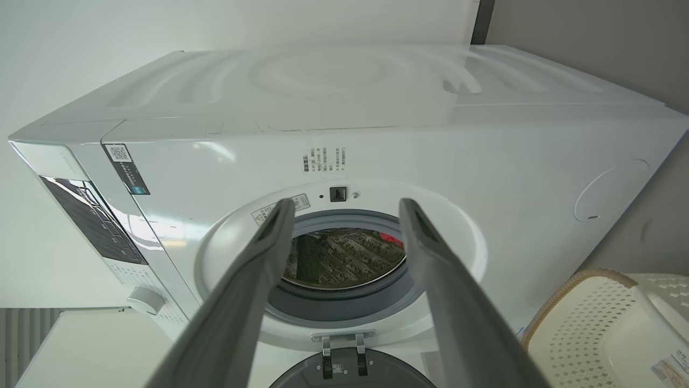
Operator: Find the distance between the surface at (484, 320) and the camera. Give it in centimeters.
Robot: 6.2 cm
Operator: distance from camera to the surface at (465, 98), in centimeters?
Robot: 35.3 cm
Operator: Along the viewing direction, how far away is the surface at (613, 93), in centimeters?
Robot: 38.3 cm
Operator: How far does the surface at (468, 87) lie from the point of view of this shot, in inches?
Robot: 15.6 in
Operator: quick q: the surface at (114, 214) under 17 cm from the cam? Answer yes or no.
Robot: no
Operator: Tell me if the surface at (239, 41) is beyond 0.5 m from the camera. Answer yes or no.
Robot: yes
